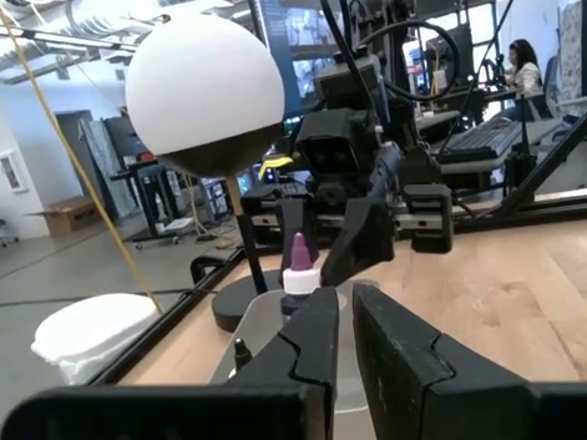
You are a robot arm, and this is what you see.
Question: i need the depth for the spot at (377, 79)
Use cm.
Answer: Roughly 35.2 cm

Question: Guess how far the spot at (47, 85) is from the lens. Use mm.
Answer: Roughly 5285 mm

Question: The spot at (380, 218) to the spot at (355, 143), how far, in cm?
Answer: Roughly 6.1 cm

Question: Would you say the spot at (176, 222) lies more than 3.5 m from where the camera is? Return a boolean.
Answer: True

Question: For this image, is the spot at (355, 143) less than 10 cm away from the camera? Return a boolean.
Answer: False

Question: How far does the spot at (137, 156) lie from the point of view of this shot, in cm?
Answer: Roughly 499.9 cm

